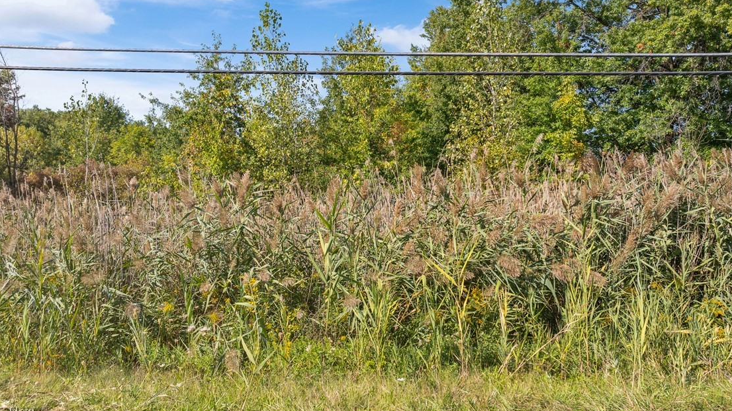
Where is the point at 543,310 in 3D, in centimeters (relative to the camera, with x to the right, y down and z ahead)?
(142, 84, 451)

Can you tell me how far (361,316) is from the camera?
4.00m

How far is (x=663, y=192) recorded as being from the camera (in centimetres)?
483

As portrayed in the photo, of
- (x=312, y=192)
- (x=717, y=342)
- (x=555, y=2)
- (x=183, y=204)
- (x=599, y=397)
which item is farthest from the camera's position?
(x=555, y=2)

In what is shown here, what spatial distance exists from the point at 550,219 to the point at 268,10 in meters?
10.7

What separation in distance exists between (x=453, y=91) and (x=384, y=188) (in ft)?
69.1

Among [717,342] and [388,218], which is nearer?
[717,342]

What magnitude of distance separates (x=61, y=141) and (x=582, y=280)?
3747cm

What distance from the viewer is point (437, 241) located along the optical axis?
4.37 metres

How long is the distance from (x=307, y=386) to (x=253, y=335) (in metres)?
0.68

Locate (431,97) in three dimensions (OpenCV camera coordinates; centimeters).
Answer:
(346, -573, 3000)

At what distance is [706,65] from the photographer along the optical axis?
2179 centimetres

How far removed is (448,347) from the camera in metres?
4.12

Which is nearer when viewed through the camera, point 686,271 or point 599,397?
point 599,397

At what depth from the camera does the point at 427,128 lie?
28754 mm

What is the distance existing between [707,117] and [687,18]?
13.6ft

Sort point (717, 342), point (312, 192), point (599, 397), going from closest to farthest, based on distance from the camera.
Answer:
point (599, 397) → point (717, 342) → point (312, 192)

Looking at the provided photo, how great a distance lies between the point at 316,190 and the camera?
333 inches

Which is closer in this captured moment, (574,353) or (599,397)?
(599,397)

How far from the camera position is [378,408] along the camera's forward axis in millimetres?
3243

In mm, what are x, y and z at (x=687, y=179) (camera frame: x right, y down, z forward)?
(2779, -229, 4868)

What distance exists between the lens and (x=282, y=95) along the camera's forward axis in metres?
13.3

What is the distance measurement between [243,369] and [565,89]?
22.2m
